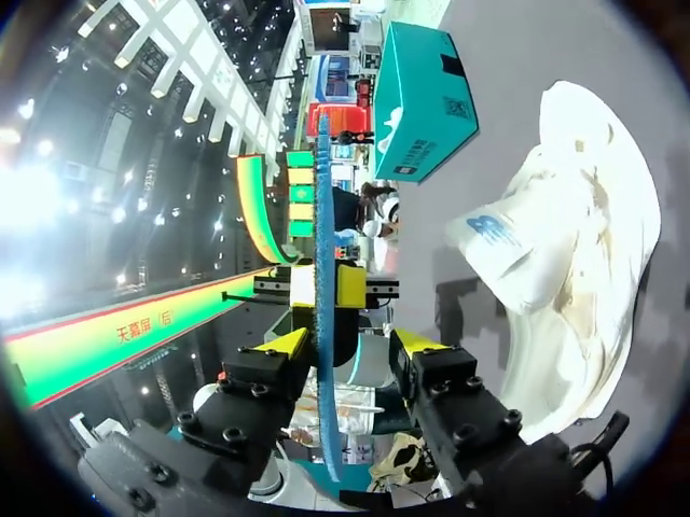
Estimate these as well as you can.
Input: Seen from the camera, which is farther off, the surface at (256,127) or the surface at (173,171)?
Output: The surface at (256,127).
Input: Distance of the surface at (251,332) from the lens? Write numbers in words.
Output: Six hundred eighty-eight centimetres.
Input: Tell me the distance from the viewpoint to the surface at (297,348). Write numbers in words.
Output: Nine centimetres.
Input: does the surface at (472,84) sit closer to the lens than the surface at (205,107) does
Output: Yep.
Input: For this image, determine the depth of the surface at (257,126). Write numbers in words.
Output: Six hundred sixty-three centimetres.
